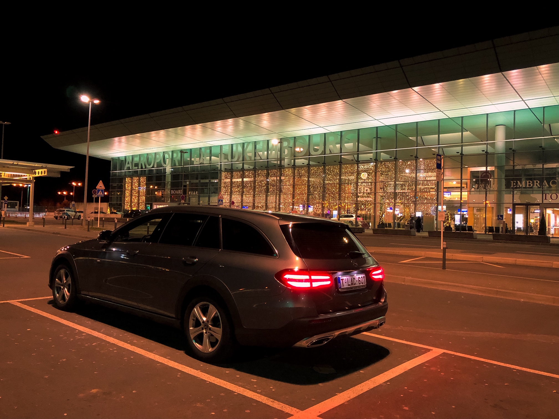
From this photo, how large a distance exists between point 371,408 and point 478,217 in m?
35.0

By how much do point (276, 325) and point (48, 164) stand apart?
33.2 m

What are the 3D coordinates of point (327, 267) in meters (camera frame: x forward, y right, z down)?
(4.28, 0.47, 0.57)

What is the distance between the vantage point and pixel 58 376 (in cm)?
401

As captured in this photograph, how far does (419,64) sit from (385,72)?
88.6 inches

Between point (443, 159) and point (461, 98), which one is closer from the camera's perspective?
point (461, 98)

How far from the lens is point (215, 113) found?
124 ft

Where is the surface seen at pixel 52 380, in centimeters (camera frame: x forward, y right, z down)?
(392, -203, 153)

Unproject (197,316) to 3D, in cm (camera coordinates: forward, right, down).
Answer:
(459, -86, 112)

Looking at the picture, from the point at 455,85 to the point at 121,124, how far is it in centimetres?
3191

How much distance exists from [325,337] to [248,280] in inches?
36.0

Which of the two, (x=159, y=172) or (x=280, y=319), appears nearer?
(x=280, y=319)

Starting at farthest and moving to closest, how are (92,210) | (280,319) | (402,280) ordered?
(92,210) > (402,280) > (280,319)

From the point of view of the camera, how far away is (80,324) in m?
5.77

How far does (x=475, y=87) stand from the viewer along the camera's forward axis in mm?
27969

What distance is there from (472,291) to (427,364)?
17.6 ft

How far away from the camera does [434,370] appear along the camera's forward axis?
4.54 meters

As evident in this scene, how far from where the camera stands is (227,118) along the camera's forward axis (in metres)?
37.8

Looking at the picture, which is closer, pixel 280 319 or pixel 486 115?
pixel 280 319

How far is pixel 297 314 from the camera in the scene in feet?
13.1

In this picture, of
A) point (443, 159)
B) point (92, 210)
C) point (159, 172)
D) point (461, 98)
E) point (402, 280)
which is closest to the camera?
point (402, 280)

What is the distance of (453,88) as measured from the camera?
28234 mm

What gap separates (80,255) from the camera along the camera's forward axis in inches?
243
